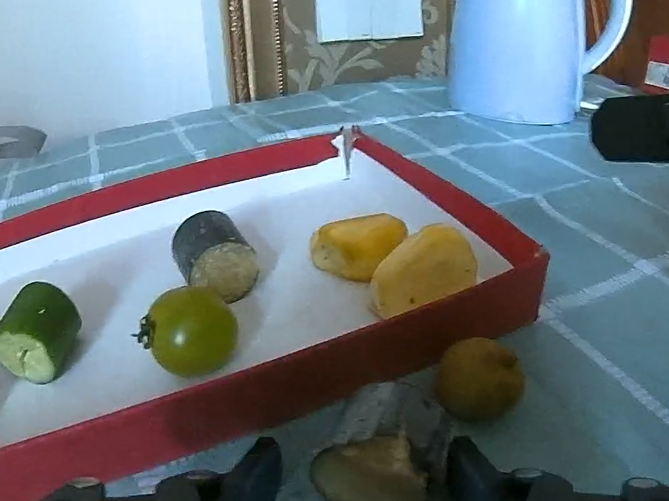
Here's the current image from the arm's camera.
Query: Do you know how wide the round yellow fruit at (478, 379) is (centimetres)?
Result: 3.1 centimetres
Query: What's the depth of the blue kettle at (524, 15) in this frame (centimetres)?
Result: 45.9 centimetres
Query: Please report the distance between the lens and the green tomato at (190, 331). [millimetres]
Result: 185 millimetres
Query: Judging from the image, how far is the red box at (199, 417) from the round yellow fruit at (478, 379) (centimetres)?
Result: 9.1 centimetres
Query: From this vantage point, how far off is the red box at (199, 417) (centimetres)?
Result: 16.0 centimetres
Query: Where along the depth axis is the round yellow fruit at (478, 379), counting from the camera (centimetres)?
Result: 17.1 centimetres
